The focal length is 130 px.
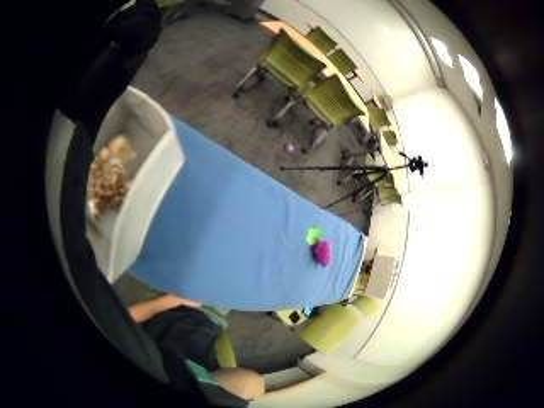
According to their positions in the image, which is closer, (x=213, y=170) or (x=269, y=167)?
(x=213, y=170)

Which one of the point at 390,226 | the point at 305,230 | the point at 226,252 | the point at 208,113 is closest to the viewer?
the point at 226,252

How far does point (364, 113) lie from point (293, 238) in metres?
1.087

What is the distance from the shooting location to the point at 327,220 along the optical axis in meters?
0.538

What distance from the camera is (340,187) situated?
1.830 m

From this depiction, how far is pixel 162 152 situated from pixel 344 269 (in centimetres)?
85.9

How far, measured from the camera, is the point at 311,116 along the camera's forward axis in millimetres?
1677

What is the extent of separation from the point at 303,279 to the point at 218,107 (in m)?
1.550

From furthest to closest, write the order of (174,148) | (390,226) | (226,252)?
(390,226)
(226,252)
(174,148)

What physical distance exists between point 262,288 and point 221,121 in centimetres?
135.7

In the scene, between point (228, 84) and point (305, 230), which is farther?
point (228, 84)

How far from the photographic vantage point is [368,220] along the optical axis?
7.280 feet

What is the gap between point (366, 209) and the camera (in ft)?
7.218

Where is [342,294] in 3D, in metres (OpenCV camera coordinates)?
(0.390, 0.582, 0.575)

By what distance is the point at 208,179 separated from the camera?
0.333 m

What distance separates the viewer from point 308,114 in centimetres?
165.0

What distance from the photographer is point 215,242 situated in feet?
1.059

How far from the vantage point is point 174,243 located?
0.881 feet

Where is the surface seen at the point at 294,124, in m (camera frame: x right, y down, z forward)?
(0.242, -0.919, 1.509)

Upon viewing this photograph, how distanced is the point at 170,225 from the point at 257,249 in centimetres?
26.0

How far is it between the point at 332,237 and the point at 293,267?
0.781 feet

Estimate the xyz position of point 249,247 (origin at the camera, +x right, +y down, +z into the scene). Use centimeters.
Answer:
(-8.2, 15.5, 36.8)

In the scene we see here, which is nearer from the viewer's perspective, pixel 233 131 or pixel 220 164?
pixel 220 164
